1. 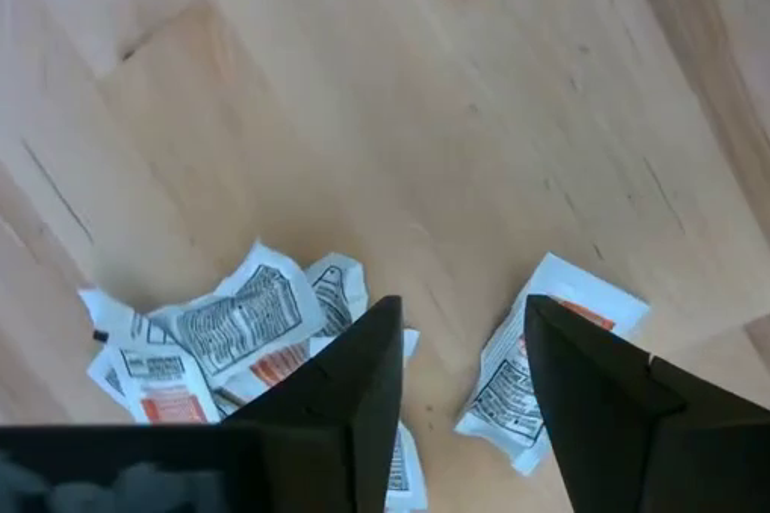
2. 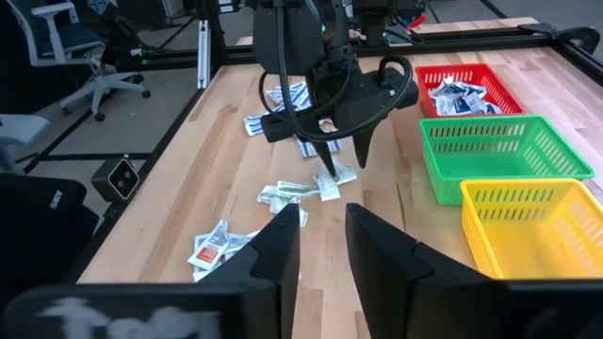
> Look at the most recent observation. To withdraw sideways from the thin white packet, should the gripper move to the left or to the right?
right
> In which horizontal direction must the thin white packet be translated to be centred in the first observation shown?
right
